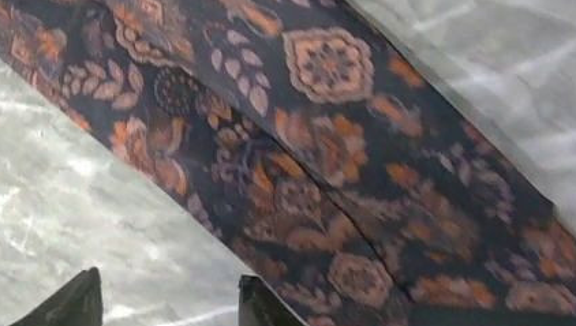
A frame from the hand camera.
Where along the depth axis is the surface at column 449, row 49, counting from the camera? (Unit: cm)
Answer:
Roughly 12.8 cm from the viewpoint.
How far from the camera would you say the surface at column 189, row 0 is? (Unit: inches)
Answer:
I'd say 4.8 in.
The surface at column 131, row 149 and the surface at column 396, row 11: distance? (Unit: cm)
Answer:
It comes to 6.9 cm.
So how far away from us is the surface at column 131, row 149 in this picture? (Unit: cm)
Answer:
Looks like 14.6 cm.
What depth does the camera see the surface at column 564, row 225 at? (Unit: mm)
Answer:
The camera is 153 mm from the surface at column 564, row 225.
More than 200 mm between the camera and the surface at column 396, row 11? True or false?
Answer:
False
